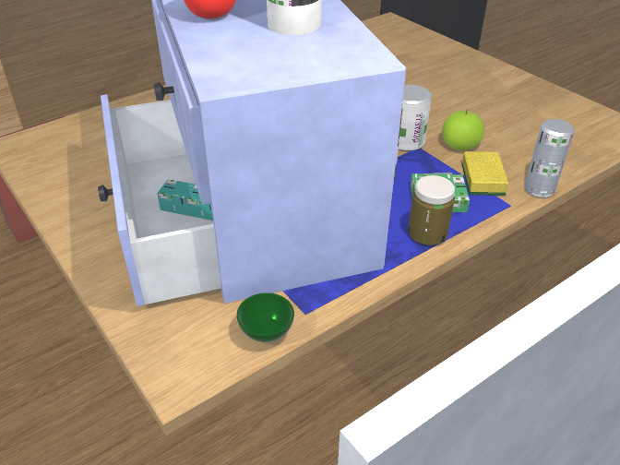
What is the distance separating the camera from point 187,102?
0.755 meters

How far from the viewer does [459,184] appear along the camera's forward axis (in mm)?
1130

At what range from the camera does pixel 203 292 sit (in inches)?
37.19

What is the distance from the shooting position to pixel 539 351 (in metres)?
0.350

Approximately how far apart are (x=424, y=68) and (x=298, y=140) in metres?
0.837

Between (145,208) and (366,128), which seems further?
(145,208)

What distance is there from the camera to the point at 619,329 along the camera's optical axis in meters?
0.431

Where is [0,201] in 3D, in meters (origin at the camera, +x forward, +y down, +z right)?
(2.111, -0.105, -1.054)

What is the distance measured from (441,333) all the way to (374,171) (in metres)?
1.125

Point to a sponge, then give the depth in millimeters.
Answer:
(484, 173), 1150 millimeters

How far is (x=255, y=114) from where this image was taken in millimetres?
758

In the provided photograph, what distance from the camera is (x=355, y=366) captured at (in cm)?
179.0

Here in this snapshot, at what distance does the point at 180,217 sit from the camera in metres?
1.075

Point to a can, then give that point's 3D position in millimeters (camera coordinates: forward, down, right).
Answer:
(549,158), at (1090, -126, 404)

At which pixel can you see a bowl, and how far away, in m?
(265, 316), 0.920 m

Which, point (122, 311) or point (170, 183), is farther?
point (170, 183)

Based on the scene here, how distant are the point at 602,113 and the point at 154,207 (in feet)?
3.132

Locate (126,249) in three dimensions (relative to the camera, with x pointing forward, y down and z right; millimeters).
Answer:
(848, 23, -248)

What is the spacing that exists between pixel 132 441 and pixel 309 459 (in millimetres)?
455
